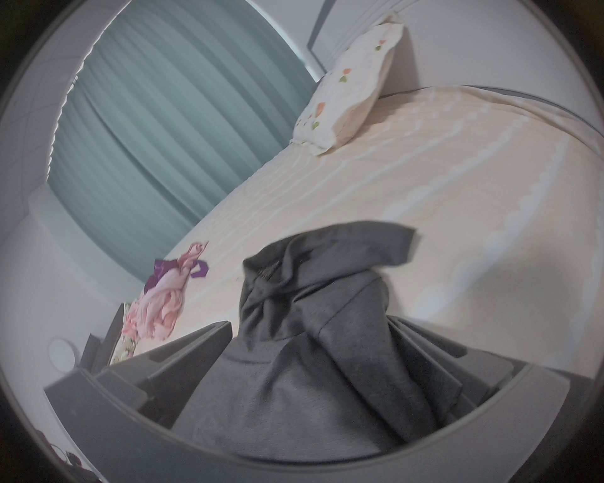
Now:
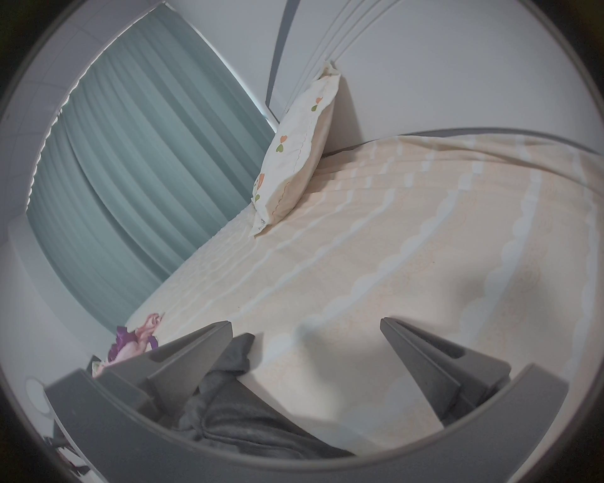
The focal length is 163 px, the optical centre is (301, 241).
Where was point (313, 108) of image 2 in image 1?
[377, 48]
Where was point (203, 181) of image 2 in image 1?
[236, 126]
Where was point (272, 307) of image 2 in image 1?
[369, 192]
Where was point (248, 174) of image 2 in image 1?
[283, 119]
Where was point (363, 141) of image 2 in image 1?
[421, 87]
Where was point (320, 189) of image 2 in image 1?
[381, 121]
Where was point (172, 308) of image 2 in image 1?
[218, 234]
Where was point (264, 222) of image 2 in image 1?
[324, 147]
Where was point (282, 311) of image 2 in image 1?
[384, 192]
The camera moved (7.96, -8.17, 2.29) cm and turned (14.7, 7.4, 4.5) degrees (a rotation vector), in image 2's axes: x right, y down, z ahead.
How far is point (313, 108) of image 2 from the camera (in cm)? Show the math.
Same point in image 1: (377, 48)
Lens distortion: too large to triangulate
Depth by eye ≈ 29.9 cm
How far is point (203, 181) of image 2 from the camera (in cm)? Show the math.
Same point in image 1: (236, 126)
Lens distortion: too large to triangulate
Depth by eye ≈ 112.3 cm
